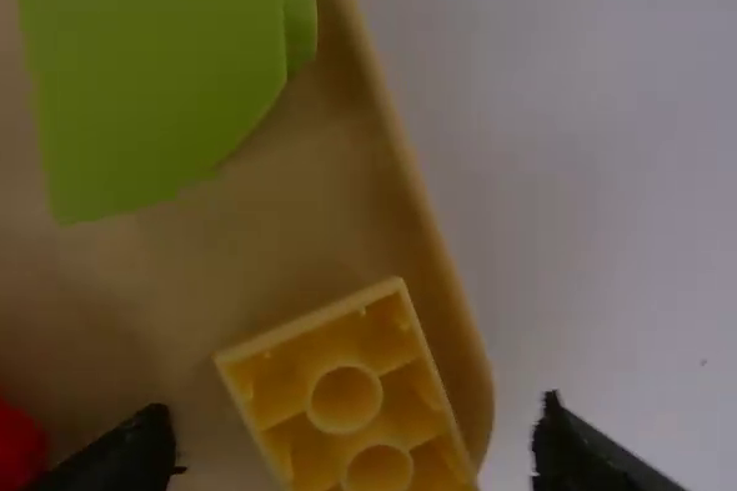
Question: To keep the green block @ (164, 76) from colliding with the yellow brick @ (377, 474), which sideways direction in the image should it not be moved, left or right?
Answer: right

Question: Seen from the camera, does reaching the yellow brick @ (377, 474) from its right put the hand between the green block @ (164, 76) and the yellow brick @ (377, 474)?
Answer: no

